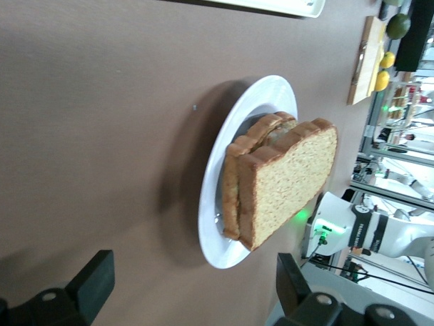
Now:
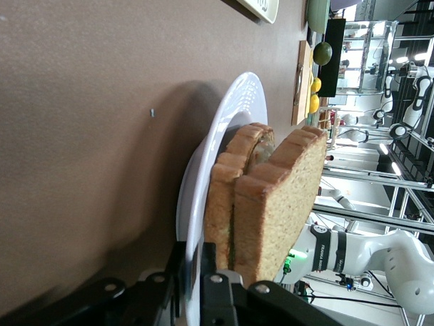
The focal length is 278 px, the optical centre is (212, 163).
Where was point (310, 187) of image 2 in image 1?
[315, 168]
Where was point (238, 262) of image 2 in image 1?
[242, 212]
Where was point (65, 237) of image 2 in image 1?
[140, 177]
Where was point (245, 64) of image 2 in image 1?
[285, 58]
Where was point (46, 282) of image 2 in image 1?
[130, 198]
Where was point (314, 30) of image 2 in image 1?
[388, 2]
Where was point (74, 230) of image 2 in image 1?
[144, 174]
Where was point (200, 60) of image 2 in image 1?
[236, 64]
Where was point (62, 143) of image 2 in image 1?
[141, 127]
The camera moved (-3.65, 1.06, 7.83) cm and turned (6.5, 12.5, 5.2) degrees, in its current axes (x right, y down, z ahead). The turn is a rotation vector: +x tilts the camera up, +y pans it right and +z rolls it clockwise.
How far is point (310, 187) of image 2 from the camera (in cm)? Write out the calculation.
Same point in image 1: (315, 168)
Lens distortion: small
Without the rotation = (315, 168) rotated by (-6.5, -12.5, -5.2) degrees = (252, 192)
Shift in x = 252 - 310 = -58 px
Pixels from centre = 252 - 212 = 40 px
Depth = (focal length * move right - pixels from centre * move ahead) / shift = (278 * (-3.65) - 40 * 7.83) / (-58) = (-1014.7 - 313.2) / (-58) = -1327.9 / (-58) = 22.9 cm
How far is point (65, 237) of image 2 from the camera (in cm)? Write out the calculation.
Same point in image 1: (140, 177)
Lens distortion: small
Without the rotation = (140, 177) rotated by (-6.5, -12.5, -5.2) degrees = (72, 222)
Shift in y = 222 - 237 = -15 px
Pixels from centre = 222 - 163 = 59 px
Depth = (focal length * move down - pixels from centre * move ahead) / shift = (278 * 1.06 - 59 * 7.83) / (-15) = (294.68 - 461.97) / (-15) = -167.29 / (-15) = 11.2 cm
